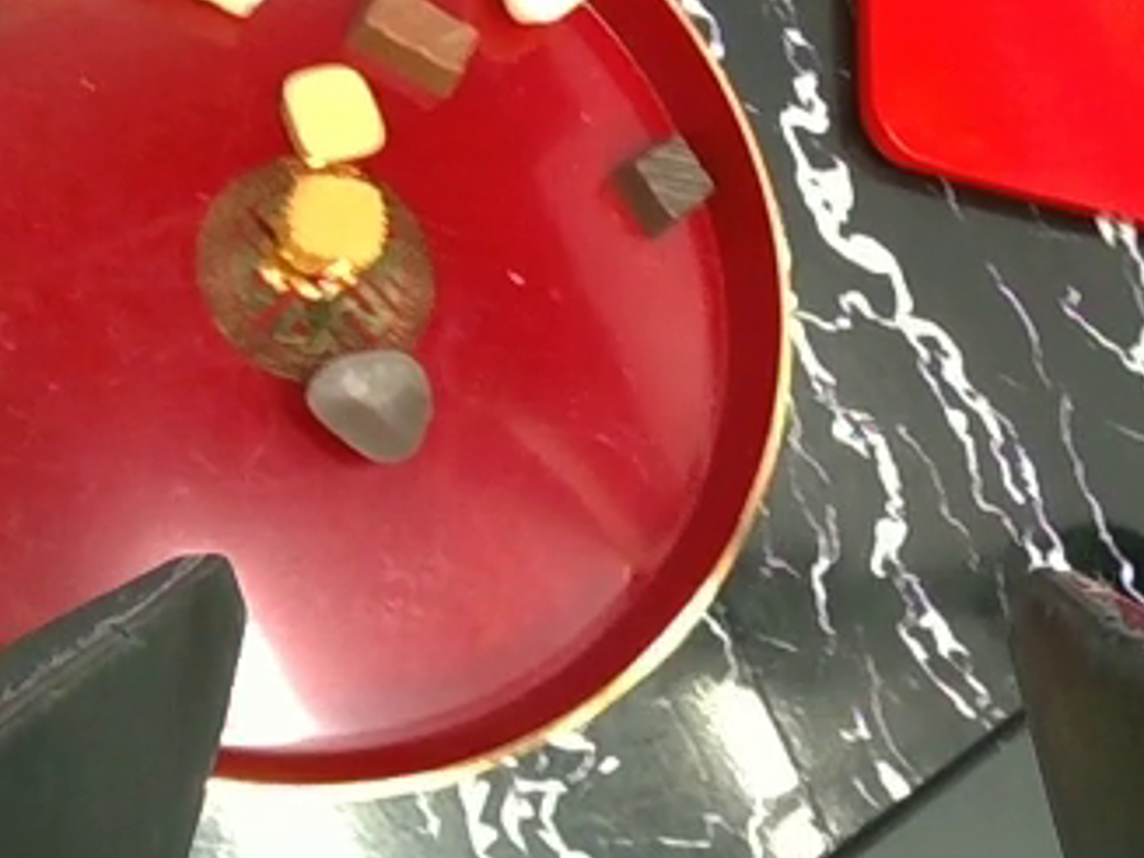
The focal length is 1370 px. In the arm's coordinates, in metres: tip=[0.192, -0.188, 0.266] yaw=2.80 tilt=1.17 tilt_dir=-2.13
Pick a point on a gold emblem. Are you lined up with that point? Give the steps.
Gold emblem: at (316, 250)
Spot straight below the gripper: (200, 696)
Gap right in the image ≈ 0.017 m
Gap up in the image ≈ 0.124 m
Image right, in the arm's axes = (cos(yaw), sin(yaw)) = (cos(2.80), sin(2.80)) = (-0.942, 0.335)
Image up, in the arm's axes = (-sin(yaw), cos(yaw)) = (-0.335, -0.942)
Move = gap right · image right + gap up · image up = 0.017 · (-0.942, 0.335) + 0.124 · (-0.335, -0.942) = (-0.058, -0.111) m
Target = tip + move = (0.192, -0.188) + (-0.058, -0.111) = (0.134, -0.299) m
Length of the move = √((-0.058)² + (-0.111)²) = 0.125 m
Lined up (within 0.02 m)? 0.125 ≥ 0.02, so no
